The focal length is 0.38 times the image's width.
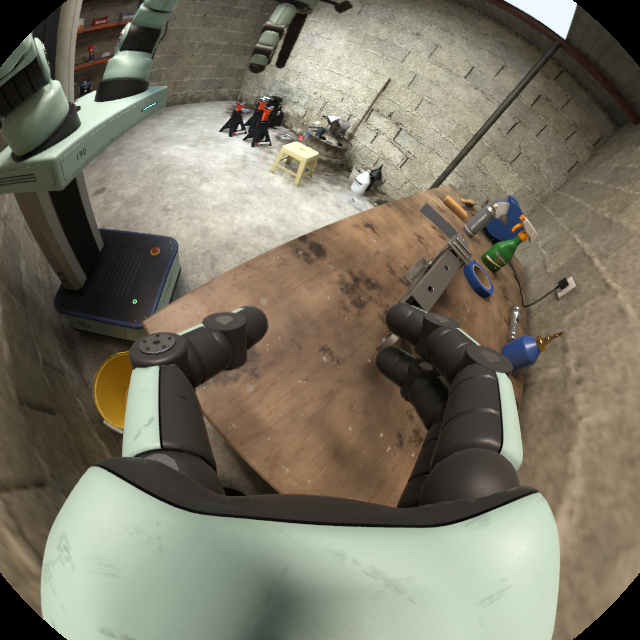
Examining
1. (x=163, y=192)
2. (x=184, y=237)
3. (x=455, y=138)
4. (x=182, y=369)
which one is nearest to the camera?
(x=182, y=369)

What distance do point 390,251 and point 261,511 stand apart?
1.631 ft

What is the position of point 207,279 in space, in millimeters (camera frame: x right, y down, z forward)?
(-618, -223, 1243)

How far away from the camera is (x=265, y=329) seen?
0.146 metres

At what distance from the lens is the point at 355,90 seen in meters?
1.840

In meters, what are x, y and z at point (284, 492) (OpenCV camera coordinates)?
(-0.037, 0.180, 0.211)

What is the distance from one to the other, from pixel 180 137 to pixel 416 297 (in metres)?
2.851

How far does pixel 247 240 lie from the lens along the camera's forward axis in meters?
1.474

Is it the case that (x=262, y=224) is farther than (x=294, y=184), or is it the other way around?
(x=294, y=184)

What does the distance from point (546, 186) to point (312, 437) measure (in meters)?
2.604

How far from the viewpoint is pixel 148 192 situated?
1332 mm

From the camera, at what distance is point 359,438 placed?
0.889 ft

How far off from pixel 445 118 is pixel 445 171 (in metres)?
0.745

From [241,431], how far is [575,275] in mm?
1105

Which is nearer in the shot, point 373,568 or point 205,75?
point 373,568

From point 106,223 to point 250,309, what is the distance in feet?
5.845

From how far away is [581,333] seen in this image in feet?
1.287

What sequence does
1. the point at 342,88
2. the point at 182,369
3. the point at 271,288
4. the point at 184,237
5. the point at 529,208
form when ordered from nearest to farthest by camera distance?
the point at 182,369, the point at 271,288, the point at 184,237, the point at 529,208, the point at 342,88

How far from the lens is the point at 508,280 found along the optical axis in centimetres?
76.6

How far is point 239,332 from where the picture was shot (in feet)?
0.391

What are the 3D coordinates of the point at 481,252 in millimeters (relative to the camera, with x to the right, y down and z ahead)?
(591, -247, 742)

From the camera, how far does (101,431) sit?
0.614 metres

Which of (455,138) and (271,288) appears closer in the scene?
(271,288)
